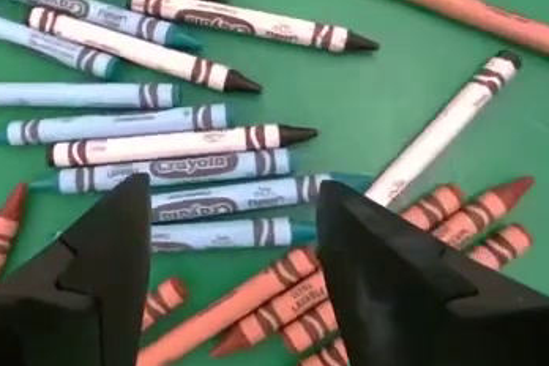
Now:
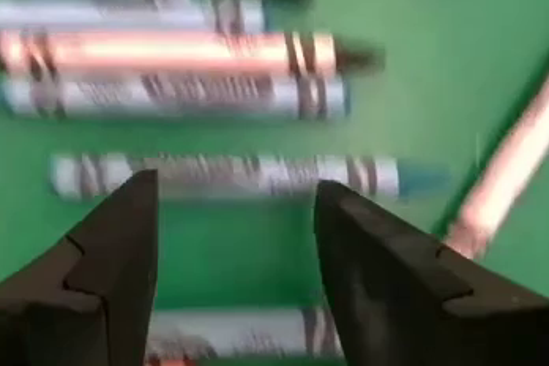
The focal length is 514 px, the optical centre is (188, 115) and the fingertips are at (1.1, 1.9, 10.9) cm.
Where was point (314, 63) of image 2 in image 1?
[265, 142]
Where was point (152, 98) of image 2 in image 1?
[154, 175]
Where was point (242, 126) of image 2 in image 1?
[221, 187]
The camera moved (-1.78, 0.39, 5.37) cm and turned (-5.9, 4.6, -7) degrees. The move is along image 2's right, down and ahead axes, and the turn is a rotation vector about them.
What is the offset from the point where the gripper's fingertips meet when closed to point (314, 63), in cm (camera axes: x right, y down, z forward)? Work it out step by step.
In image 1: (265, 142)
Lens distortion: small
Without the rotation = (265, 142) rotated by (5.9, -4.6, 7) degrees = (223, 96)
Parallax in x = 223 - 314 = -91 px
Pixels from centre = 223 - 188 = 35 px
Depth = (focal length × move right - pixels from centre × move ahead) / parallax = (514 × (-1.78) - 35 × 5.37) / (-91) = (-914.92 - 187.95) / (-91) = -1102.87 / (-91) = 12.1 cm
Right of the camera = (x - centre x) × depth / focal length = (314 - 188) × 12.1 / 514 = 3.0 cm
Down from the camera = (y - centre y) × depth / focal length = (63 - 115) × 12.1 / 514 = -1.2 cm
From the fingertips = (right, down, depth) - fingertips = (3.0, -1.2, 12.1) - (1.1, 1.9, 10.9) = (1.9, -3.1, 1.2) cm
Would the fingertips close on that exact spot? no
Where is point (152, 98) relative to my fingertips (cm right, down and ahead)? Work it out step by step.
In image 1: (154, 175)
Lens distortion: small
Without the rotation = (154, 175) rotated by (5.9, -4.6, 7) degrees = (109, 115)
Parallax in x = 109 - 152 = -43 px
Pixels from centre = 109 - 188 = -79 px
Depth = (focal length × move right - pixels from centre × move ahead) / parallax = (514 × (-1.78) - (-79) × 5.37) / (-43) = (-914.92 - (-424.23)) / (-43) = -490.69 / (-43) = 11.4 cm
Right of the camera = (x - centre x) × depth / focal length = (152 - 188) × 11.4 / 514 = -0.8 cm
Down from the camera = (y - centre y) × depth / focal length = (98 - 115) × 11.4 / 514 = -0.4 cm
From the fingertips = (right, down, depth) - fingertips = (-0.8, -0.4, 11.4) - (1.1, 1.9, 10.9) = (-1.9, -2.3, 0.5) cm
Would the fingertips close on that exact spot? no
